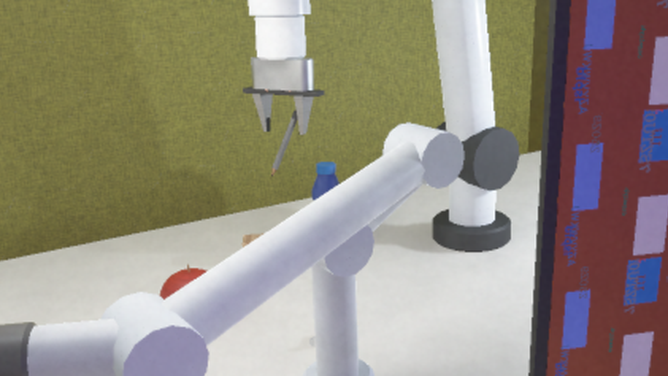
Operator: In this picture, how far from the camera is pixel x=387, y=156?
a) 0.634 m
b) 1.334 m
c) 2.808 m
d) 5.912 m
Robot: a) 0.634 m
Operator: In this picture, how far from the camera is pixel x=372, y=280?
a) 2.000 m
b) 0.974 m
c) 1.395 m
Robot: b) 0.974 m
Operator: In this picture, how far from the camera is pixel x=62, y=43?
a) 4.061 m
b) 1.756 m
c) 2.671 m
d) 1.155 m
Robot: d) 1.155 m
